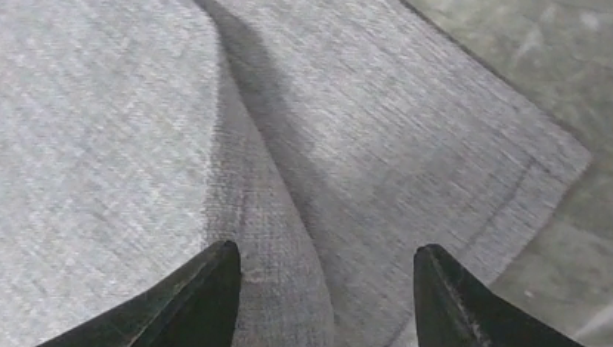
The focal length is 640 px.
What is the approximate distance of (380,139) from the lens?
17.1 cm

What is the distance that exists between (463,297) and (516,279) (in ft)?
0.235

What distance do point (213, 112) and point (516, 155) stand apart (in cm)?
8.4

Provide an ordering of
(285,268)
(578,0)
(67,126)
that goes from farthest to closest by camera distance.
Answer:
(67,126) > (285,268) > (578,0)

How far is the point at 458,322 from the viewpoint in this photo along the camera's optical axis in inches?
3.61

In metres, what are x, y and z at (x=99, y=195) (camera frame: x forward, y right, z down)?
(0.200, -0.063, 0.007)

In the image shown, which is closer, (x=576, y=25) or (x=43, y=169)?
(x=576, y=25)

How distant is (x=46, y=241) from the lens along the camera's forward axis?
209mm

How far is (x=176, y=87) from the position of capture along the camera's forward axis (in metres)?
0.186

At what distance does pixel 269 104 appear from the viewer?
0.178m

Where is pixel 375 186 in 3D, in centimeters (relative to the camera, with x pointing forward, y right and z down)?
(17.4, 1.9, 0.4)

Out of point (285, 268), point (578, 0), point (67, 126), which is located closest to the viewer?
point (578, 0)

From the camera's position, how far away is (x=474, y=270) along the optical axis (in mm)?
168

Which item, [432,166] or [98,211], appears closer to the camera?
[432,166]

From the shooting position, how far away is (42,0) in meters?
0.194

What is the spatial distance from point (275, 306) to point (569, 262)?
78 millimetres

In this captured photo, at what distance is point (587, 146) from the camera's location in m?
0.155

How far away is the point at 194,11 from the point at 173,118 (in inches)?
1.23

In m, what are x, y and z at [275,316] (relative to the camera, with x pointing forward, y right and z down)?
(0.173, -0.008, 0.038)

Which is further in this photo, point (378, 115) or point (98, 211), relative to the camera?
point (98, 211)

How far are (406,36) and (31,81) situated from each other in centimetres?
11.6

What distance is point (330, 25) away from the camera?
0.555ft

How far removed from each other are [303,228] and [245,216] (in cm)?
1.7
